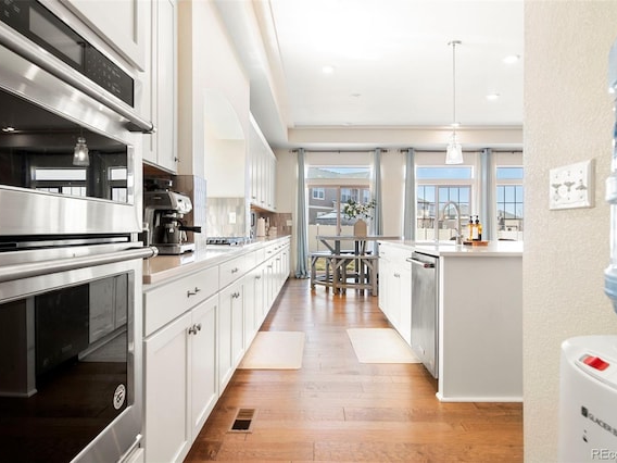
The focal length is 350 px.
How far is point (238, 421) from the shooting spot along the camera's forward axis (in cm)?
188

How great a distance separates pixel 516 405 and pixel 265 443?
148cm

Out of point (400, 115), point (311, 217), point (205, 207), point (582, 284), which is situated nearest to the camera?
point (582, 284)

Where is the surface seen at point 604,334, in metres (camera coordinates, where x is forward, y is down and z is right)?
(0.82, 0.24, 0.71)

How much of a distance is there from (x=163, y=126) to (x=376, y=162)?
584 centimetres

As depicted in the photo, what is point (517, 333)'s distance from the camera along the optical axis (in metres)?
2.10

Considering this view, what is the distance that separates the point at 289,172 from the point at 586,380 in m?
7.24

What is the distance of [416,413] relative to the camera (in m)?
1.96

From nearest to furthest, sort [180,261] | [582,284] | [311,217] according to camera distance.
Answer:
[582,284], [180,261], [311,217]

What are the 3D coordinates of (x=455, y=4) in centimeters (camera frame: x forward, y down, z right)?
(320, -210, 136)

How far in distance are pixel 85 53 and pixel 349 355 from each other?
2623 millimetres

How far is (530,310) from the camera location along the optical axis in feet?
3.56

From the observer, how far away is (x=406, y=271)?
9.67 ft

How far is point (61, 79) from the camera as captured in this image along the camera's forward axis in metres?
0.67

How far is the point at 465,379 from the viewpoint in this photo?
6.95 feet

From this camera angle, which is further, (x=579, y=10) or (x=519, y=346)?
(x=519, y=346)

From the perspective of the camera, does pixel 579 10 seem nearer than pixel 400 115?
Yes

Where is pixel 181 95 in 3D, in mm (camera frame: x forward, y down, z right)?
(2342, -912, -844)

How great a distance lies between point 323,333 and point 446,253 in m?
1.74

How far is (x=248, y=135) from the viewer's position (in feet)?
13.5

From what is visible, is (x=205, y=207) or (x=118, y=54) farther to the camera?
(x=205, y=207)

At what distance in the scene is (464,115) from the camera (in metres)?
6.41

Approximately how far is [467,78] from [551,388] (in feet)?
15.9
